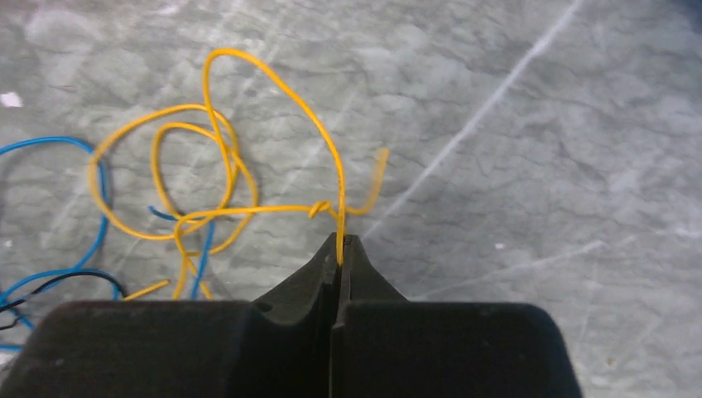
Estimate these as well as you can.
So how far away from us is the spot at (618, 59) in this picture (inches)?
5.3 inches
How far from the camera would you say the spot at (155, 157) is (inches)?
5.5 inches
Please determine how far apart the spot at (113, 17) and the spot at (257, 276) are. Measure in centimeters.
11.2 centimeters
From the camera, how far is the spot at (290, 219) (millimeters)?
151 millimeters
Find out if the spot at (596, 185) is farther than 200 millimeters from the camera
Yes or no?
no
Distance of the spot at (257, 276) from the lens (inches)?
6.3 inches
